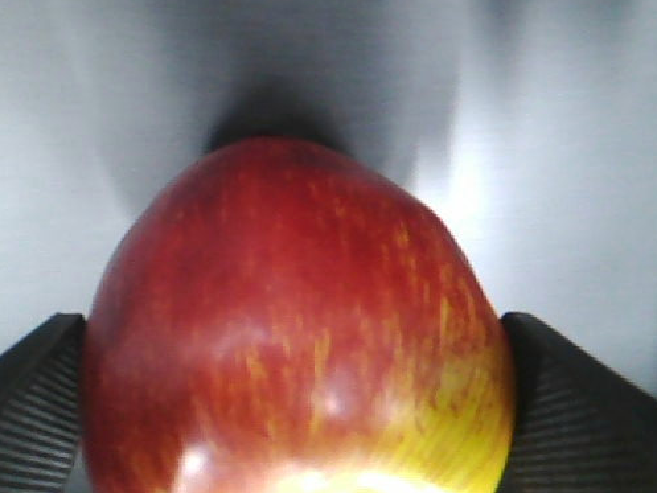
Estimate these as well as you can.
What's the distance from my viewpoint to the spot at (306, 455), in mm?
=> Around 88 millimetres
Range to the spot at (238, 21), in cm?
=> Around 13.8 centimetres
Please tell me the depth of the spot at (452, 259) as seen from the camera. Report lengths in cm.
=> Around 10.9 centimetres
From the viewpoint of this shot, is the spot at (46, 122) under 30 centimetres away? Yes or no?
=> Yes
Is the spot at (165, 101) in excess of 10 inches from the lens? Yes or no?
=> No
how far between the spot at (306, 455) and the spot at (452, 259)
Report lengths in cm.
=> Around 3.9 centimetres
